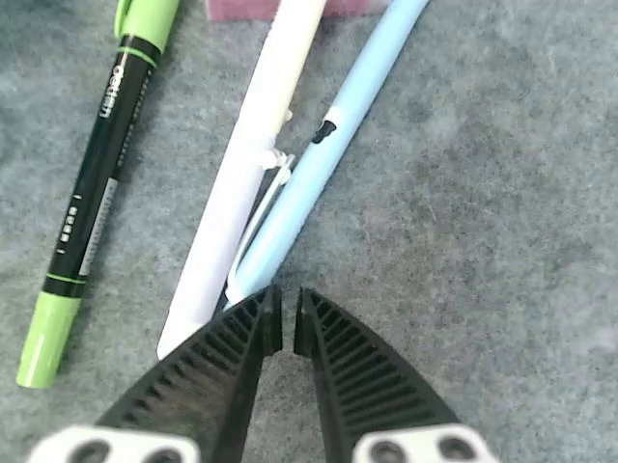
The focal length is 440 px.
> Need depth of point (261, 111) from the camera.
[1] 120 millimeters
[2] 39 millimeters
[3] 69 millimeters
[1]
> what is distance of point (19, 418) to the camera
[1] 198 millimeters
[2] 75 millimeters
[3] 122 millimeters
[3]
> Range to point (16, 404)?
[1] 123 millimeters
[2] 85 millimeters
[1]
> From this vantage point, how far off is point (383, 306)?
[1] 138 millimeters
[2] 273 millimeters
[3] 70 millimeters
[1]
> Work out how far point (299, 248) is from point (16, 404).
[1] 91 millimeters
[2] 197 millimeters
[1]
